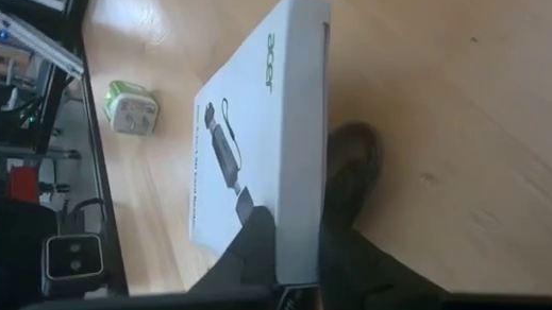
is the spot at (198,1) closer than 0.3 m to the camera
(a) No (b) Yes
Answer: (b) Yes
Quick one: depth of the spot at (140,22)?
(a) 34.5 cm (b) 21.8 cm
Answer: (a) 34.5 cm
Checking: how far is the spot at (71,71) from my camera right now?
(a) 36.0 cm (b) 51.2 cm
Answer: (b) 51.2 cm
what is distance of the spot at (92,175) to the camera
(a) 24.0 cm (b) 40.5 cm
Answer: (b) 40.5 cm
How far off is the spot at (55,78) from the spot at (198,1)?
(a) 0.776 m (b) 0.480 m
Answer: (b) 0.480 m
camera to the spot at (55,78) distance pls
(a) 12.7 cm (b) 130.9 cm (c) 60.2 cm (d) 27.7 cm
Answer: (c) 60.2 cm
